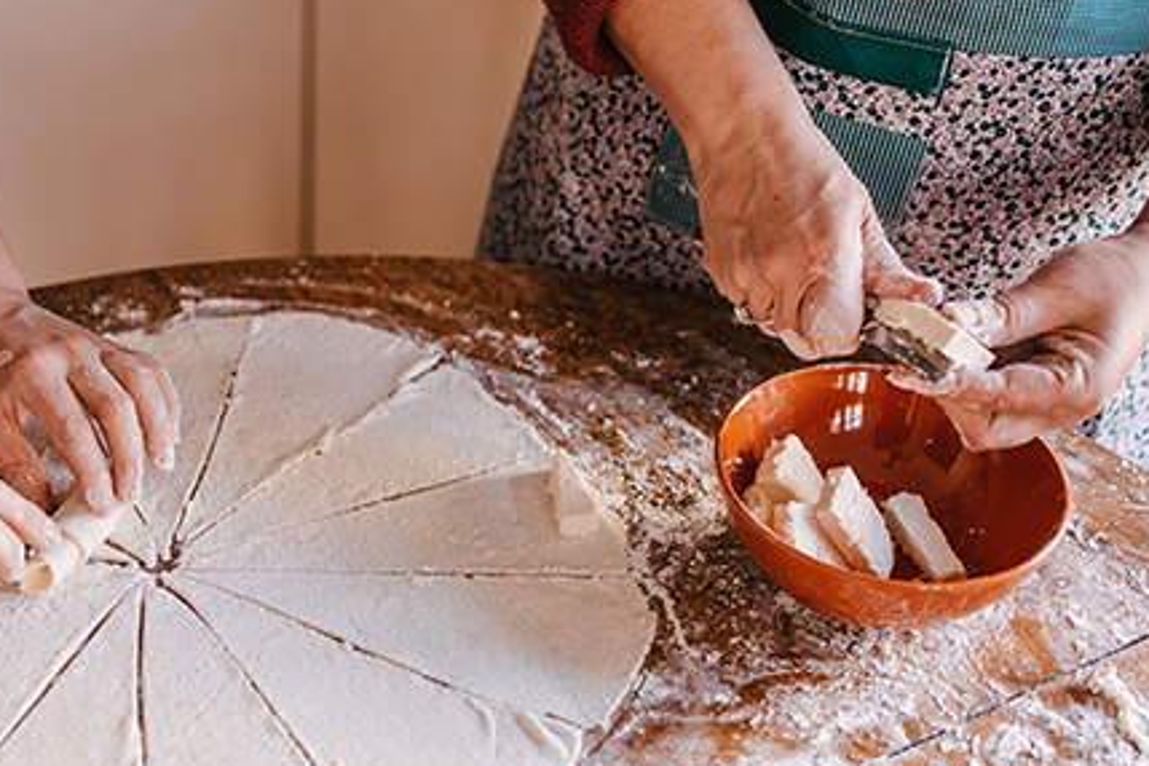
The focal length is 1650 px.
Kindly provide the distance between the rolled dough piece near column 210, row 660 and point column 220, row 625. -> Roughly 2.2 centimeters
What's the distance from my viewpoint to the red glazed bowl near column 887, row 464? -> Roughly 80.7 centimeters
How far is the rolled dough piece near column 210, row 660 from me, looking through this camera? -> Roughly 69.7 centimeters
